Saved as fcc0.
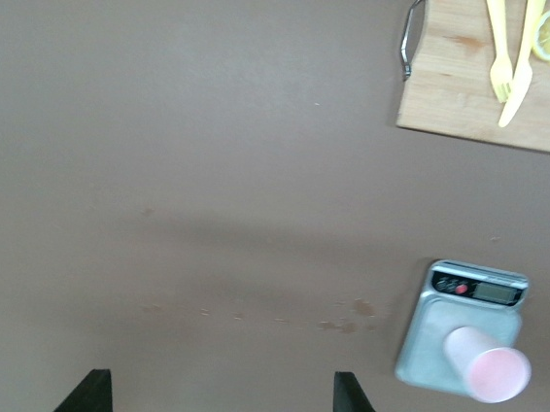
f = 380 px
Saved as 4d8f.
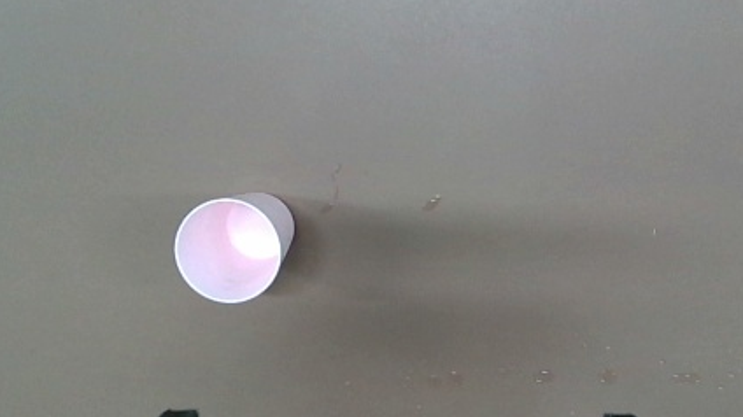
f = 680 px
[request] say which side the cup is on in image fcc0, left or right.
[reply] Right
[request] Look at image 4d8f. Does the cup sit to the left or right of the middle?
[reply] Left
